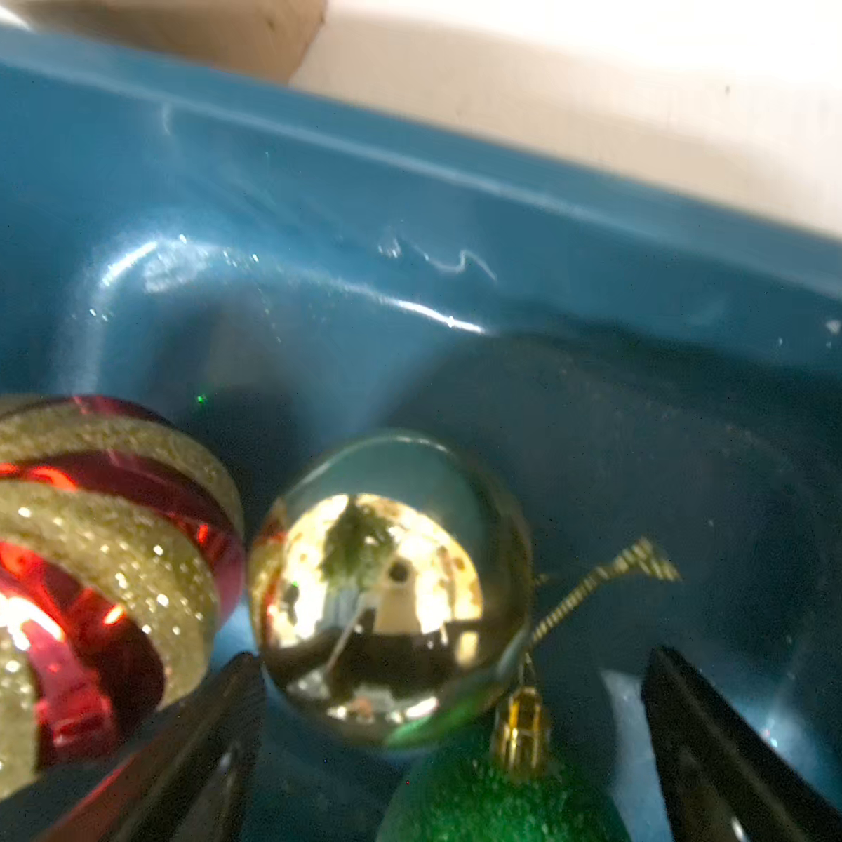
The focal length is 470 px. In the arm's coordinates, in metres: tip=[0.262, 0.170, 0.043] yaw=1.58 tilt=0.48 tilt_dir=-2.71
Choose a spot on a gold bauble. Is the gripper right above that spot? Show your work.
Gold bauble: pixel (390, 589)
Spot straight below the gripper: (446, 681)
Gap right in the image ≈ -0.007 m
Gap up in the image ≈ 0.023 m
Image right, in the arm's axes = (cos(yaw), sin(yaw)) = (cos(1.58), sin(1.58)) = (-0.009, 1.000)
Image up, in the arm's axes = (-sin(yaw), cos(yaw)) = (-1.000, -0.009)
Move = gap right × image right + gap up × image up = -0.007 × (-0.009, 1.000) + 0.023 × (-1.000, -0.009) = (-0.023, -0.007) m
Goal = tip + move = (0.262, 0.170) + (-0.023, -0.007) = (0.239, 0.163) m
Distance to move = √((-0.023)² + (-0.007)²) = 0.024 m
Lined up (within 0.02 m)? 0.024 ≥ 0.02, so no
